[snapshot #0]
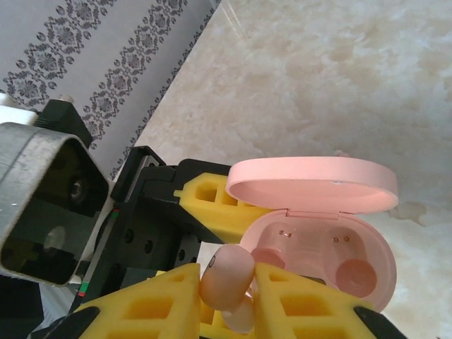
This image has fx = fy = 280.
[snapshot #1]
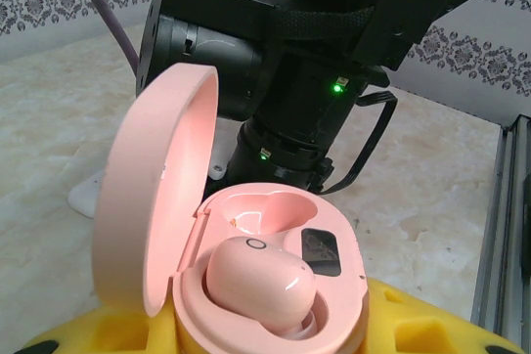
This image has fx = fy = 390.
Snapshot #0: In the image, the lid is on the right.
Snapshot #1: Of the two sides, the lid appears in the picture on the left.
